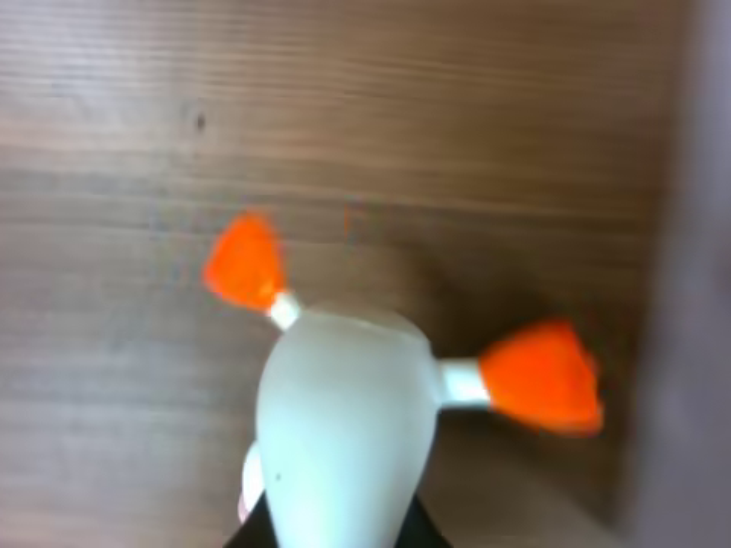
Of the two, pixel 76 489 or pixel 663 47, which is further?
pixel 76 489

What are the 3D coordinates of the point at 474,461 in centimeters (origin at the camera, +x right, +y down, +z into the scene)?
(3.8, 6.7, 17.6)

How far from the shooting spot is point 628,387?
0.554 ft

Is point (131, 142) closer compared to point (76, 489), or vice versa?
point (131, 142)

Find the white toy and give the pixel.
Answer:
(344, 411)

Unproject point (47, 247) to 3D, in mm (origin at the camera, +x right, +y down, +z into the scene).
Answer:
(-103, -9, 155)

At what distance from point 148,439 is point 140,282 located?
59 millimetres

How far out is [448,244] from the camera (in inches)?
6.12

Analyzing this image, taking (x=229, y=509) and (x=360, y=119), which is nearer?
(x=360, y=119)

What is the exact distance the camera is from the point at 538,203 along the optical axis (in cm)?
15.2

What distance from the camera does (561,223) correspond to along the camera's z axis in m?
0.154

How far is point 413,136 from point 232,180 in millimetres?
56

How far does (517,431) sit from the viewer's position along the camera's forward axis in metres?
0.173

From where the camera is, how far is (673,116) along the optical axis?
146 mm

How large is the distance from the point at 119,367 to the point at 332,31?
12.9 centimetres

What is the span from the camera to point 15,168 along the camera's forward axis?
14.8 centimetres

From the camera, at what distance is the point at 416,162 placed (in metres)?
0.149

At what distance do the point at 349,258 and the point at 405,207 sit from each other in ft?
0.077
